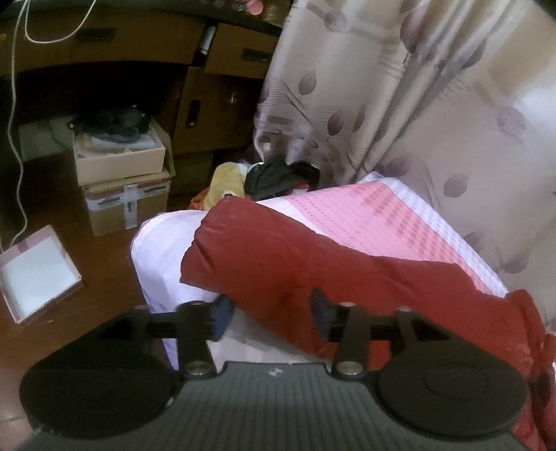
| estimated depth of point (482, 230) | 505 millimetres |
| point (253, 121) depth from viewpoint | 778 millimetres |
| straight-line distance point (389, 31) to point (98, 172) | 886 millimetres |
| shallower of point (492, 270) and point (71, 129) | point (492, 270) |
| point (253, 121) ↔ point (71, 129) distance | 643 millimetres |
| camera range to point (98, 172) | 624 millimetres |
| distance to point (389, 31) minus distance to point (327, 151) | -340 millimetres |
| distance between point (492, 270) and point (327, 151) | 613 millimetres |
